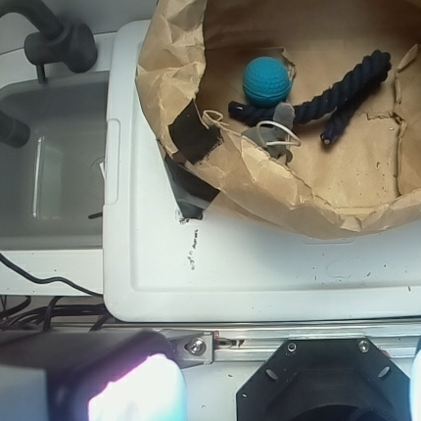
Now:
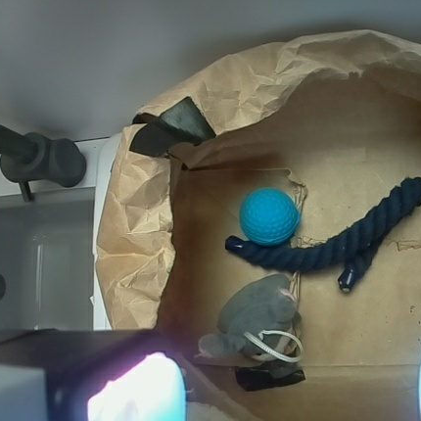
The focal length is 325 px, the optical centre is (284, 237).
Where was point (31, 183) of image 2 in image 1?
[47, 67]
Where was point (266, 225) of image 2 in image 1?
[266, 82]
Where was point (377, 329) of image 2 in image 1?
[350, 179]
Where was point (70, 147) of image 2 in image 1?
[88, 31]
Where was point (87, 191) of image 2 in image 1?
[101, 74]
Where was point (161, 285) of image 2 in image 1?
[195, 84]
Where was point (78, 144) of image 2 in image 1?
[93, 35]
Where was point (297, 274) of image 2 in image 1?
hidden
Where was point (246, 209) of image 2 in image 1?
[249, 70]
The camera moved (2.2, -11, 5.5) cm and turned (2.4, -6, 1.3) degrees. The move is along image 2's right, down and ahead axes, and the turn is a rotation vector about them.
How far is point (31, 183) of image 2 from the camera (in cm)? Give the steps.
Same point in image 1: (47, 67)
Lens distortion: too large to triangulate
Depth: about 30.4 cm
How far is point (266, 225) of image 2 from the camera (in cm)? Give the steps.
Same point in image 1: (266, 82)
Lens distortion: small
Corrected for the turn = (266, 82) rotated by (-2.4, 6, -1.3) degrees = (297, 99)
Shift in y = 99 - 225 = -126 px
Pixels from centre = 99 - 237 = -138 px
Depth = (focal length * move down - pixels from centre * move ahead) / shift = (325 * (-11) - (-138) * 5.5) / (-126) = (-3575 - (-759)) / (-126) = -2816 / (-126) = 22.3 cm
